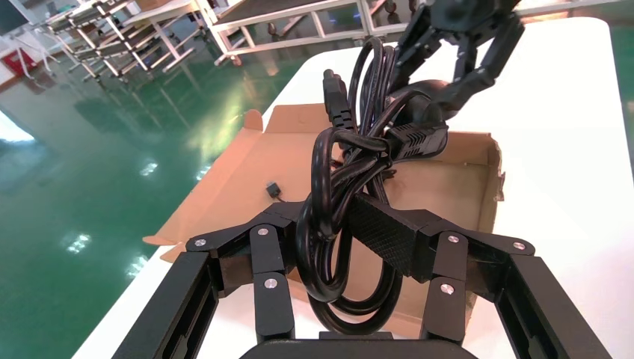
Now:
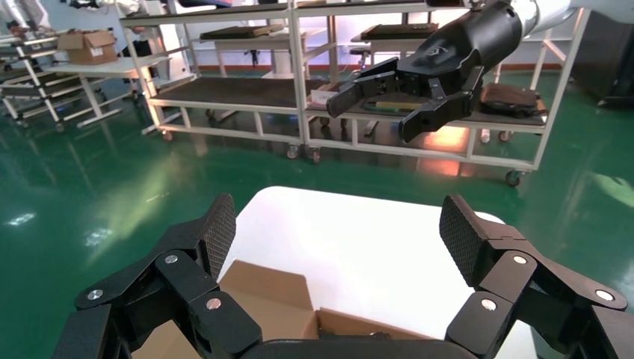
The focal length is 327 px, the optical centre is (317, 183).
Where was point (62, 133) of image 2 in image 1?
[153, 81]
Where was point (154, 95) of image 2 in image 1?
[215, 21]
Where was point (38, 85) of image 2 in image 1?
[123, 39]
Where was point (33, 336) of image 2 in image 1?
hidden
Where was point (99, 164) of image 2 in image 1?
[186, 100]
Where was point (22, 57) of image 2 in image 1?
[103, 15]
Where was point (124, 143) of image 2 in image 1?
[202, 77]
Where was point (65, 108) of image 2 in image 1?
[151, 59]
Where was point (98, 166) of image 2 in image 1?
[186, 102]
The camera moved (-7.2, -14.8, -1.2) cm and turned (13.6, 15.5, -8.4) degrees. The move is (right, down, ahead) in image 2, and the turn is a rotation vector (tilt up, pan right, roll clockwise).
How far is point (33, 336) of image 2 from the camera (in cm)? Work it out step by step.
Match in image 1: hidden, so can't triangulate
Depth by eye ≈ 137.6 cm
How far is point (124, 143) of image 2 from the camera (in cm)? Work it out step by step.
Match in image 1: (202, 77)
Lens distortion: small
Without the rotation = (202, 77) rotated by (-13.6, -15.5, 8.4) degrees = (113, 126)
Parallax in y = 126 − 143 = -17 px
Pixels from centre = 126 − 183 = -57 px
Depth = (focal length × move down − pixels from centre × move ahead) / parallax = (327 × (-14.8) − (-57) × (-1.2)) / (-17) = (-4839.6 − 68.4) / (-17) = -4908 / (-17) = 288.7 cm
